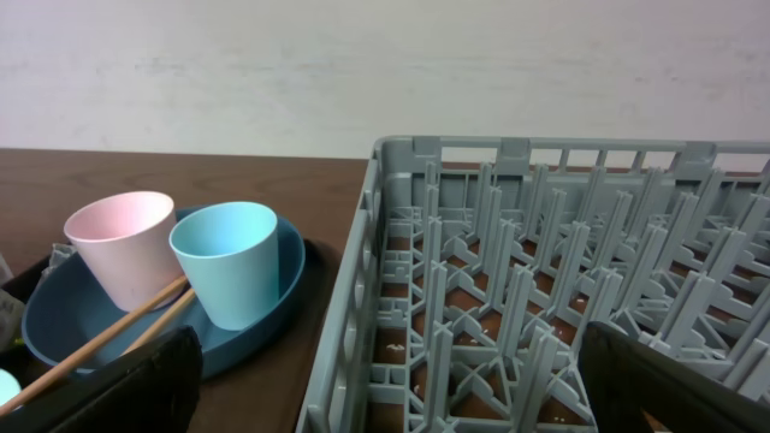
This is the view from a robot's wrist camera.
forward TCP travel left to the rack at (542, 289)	21.1 centimetres
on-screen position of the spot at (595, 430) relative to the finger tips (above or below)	below
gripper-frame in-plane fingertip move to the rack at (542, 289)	13.9 centimetres right and 12.9 centimetres down
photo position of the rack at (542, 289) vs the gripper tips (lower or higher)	higher
